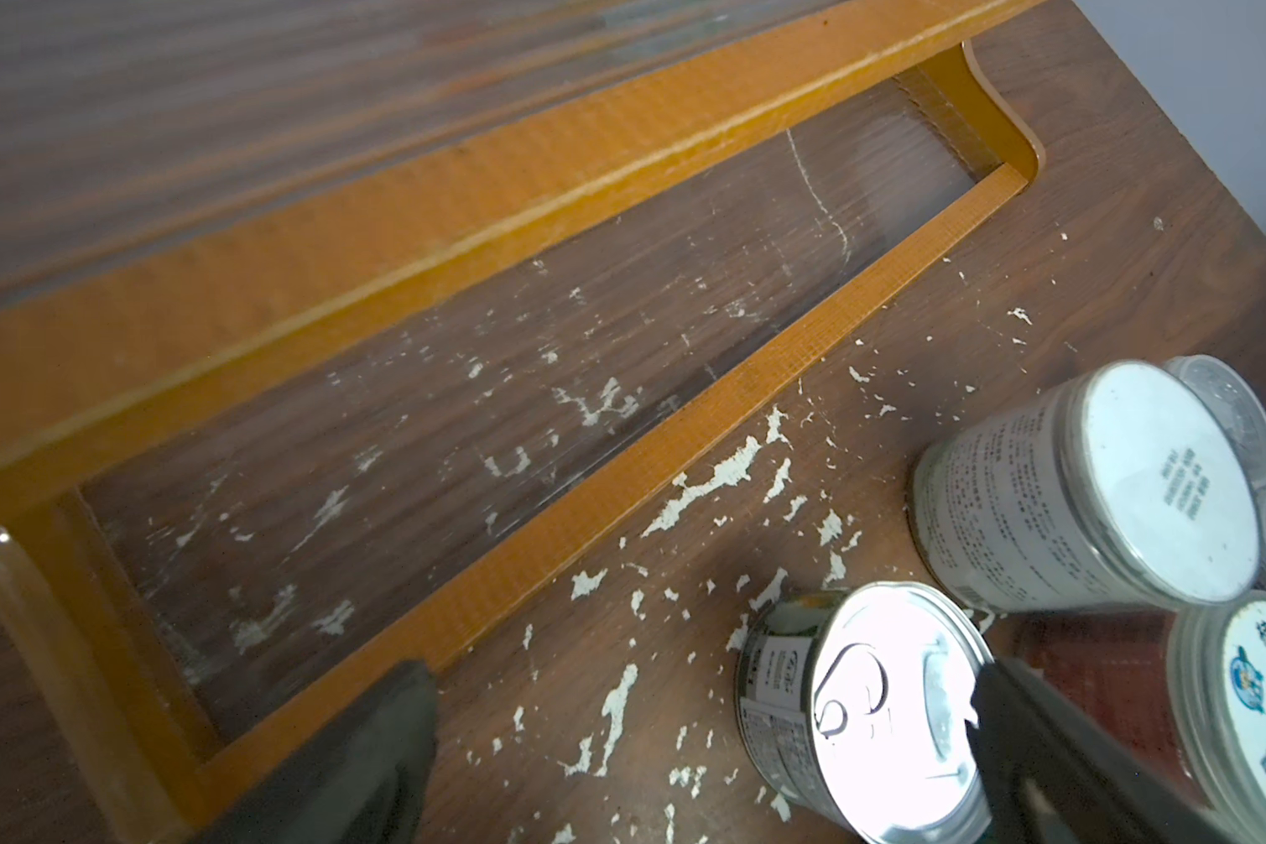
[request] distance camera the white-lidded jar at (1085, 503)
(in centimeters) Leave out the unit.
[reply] 19.7
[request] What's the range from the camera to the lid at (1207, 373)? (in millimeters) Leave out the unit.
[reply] 298
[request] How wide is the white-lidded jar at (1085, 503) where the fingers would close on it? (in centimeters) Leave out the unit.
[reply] 8.3
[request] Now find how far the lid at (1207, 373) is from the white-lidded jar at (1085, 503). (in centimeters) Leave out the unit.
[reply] 17.3
